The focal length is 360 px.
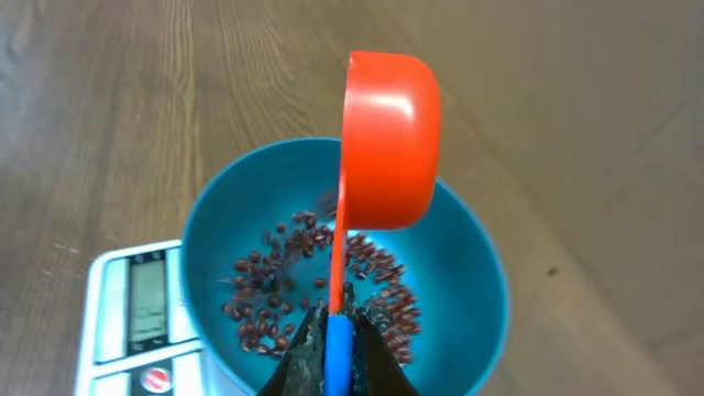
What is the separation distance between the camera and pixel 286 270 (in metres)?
0.233

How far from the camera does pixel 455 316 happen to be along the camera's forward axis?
210mm

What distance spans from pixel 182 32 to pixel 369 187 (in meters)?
0.491

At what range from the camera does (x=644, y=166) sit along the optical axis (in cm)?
32.3

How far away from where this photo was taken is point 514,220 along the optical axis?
0.396 m

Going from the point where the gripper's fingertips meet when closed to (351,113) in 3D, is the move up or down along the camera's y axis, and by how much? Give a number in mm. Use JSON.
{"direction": "up", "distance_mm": 56}

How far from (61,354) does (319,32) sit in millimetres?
537

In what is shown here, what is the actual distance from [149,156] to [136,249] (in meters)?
0.111

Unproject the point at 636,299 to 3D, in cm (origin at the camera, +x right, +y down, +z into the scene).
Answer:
(27.0, 9.7, 33.3)

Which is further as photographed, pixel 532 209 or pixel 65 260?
pixel 532 209

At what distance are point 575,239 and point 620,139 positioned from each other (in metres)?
0.112

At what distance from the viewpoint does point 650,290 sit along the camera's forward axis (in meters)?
0.322

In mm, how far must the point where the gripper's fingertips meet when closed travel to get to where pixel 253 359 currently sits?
123

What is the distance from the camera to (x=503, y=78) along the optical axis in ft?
1.532

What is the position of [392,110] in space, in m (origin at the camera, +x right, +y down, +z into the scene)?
(0.011, -0.022, 0.092)

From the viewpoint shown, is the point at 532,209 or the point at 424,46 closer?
the point at 532,209

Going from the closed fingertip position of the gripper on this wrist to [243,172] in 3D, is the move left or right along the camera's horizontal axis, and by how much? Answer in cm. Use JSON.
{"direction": "left", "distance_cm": 6.2}

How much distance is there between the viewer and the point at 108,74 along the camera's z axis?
379 mm

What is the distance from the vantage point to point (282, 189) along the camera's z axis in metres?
0.243

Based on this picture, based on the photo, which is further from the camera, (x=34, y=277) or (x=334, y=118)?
(x=334, y=118)

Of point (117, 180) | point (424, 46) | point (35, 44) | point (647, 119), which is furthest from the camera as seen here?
point (424, 46)

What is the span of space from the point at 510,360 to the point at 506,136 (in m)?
0.289

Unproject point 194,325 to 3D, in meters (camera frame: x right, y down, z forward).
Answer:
(-0.060, 0.050, 0.138)

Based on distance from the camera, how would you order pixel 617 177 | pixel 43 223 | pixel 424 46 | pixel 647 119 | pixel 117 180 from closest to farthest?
pixel 43 223 < pixel 117 180 < pixel 647 119 < pixel 617 177 < pixel 424 46

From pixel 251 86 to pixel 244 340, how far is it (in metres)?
0.324

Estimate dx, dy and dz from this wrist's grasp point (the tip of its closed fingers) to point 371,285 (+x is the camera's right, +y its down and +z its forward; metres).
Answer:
(0.015, 0.025, 0.146)

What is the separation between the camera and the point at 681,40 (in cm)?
29.4
